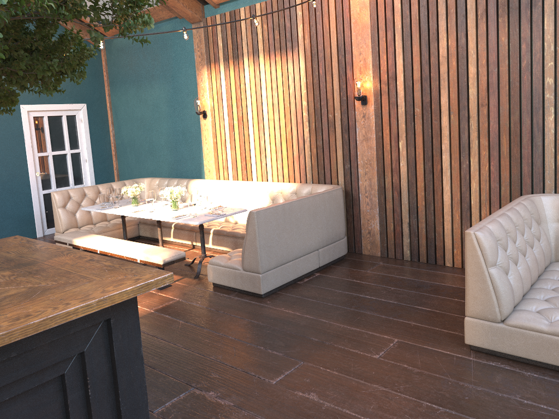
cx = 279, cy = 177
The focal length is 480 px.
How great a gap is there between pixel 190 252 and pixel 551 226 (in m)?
4.26

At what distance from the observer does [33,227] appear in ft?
26.5

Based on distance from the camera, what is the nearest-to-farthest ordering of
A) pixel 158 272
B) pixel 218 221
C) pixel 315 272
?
1. pixel 158 272
2. pixel 315 272
3. pixel 218 221

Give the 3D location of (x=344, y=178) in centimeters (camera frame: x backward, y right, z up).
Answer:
(-590, 79, -1)

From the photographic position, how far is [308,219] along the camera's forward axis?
16.8ft

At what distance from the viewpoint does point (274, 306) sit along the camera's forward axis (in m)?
4.40

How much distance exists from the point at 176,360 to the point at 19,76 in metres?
2.18

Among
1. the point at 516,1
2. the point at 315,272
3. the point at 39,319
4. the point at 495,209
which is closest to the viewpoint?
the point at 39,319

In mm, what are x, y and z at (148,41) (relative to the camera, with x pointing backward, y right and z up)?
(-2664, -721, 746)

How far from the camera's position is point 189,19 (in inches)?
282

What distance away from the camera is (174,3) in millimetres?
6806

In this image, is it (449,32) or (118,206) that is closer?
(449,32)

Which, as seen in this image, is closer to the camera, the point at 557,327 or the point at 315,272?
the point at 557,327

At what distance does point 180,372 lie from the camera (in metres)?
3.33

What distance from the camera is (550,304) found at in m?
3.32

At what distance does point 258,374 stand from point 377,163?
3.04m

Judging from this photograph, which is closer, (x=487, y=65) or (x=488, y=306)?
(x=488, y=306)

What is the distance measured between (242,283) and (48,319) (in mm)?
2963

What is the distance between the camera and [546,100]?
4.38 metres

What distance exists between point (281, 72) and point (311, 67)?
0.48 meters

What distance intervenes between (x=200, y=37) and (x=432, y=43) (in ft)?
11.8

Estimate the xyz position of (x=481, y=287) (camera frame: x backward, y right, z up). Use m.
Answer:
(-3.24, 1.35, -0.74)

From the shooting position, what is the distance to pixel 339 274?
17.0 feet
